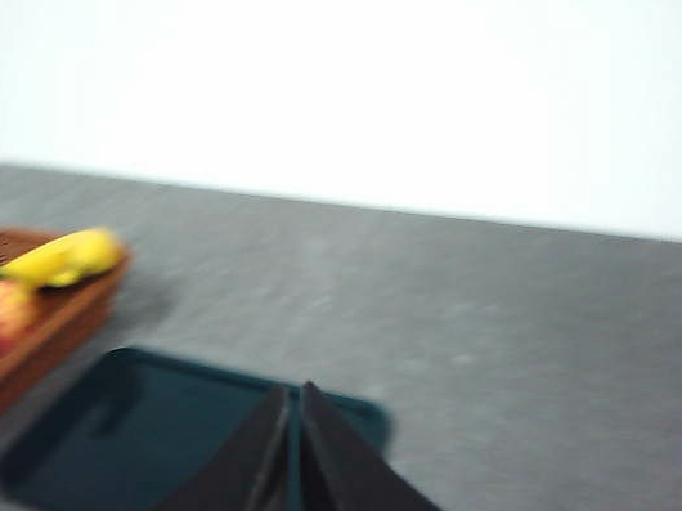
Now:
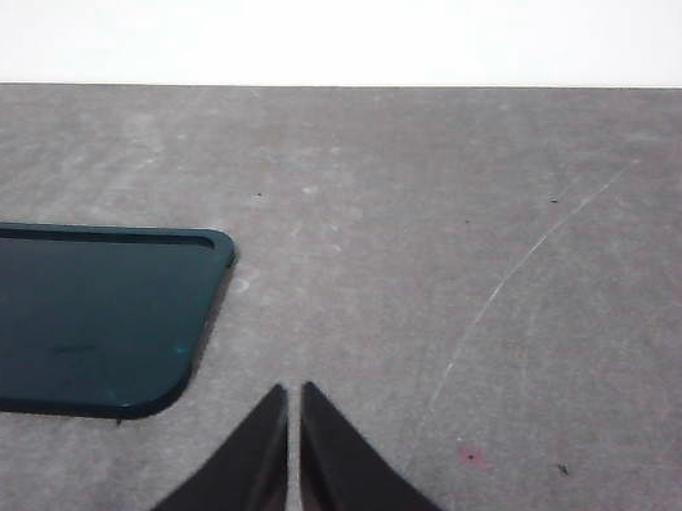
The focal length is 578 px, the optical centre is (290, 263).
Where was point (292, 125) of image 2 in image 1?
[449, 270]
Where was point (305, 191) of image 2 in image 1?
[457, 360]
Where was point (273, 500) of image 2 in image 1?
on the gripper
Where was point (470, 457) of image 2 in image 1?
out of view
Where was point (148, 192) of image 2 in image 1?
[319, 341]
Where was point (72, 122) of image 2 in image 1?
[257, 245]
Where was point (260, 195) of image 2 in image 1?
[416, 359]
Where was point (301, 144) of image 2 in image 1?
[456, 298]
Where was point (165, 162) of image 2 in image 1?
[333, 305]
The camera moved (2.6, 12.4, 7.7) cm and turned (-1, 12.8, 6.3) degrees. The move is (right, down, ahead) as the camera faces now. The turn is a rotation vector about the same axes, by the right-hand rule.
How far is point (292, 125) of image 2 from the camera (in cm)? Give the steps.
In image 1: (449, 270)
Lens distortion: small
Without the rotation = (449, 270) rotated by (1, -12.8, -6.3) degrees = (316, 250)
Shift in y = 250 - 125 = 125 px
Pixels from centre = 250 - 263 = -13 px
Depth = (focal length * move down - pixels from centre * move ahead) / shift = (578 * 12.4 - (-13) * 7.7) / 125 = (7167.2 - (-100.1)) / 125 = 7267.3 / 125 = 58.1 cm
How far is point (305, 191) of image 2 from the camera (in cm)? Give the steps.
In image 1: (457, 360)
Lens distortion: small
Without the rotation = (457, 360) rotated by (1, -12.8, -6.3) degrees = (332, 335)
Shift in y = 335 - 191 = 144 px
Pixels from centre = 335 - 263 = 72 px
Depth = (focal length * move down - pixels from centre * move ahead) / shift = (578 * 12.4 - 72 * 7.7) / 144 = (7167.2 - 554.4) / 144 = 6612.8 / 144 = 45.9 cm
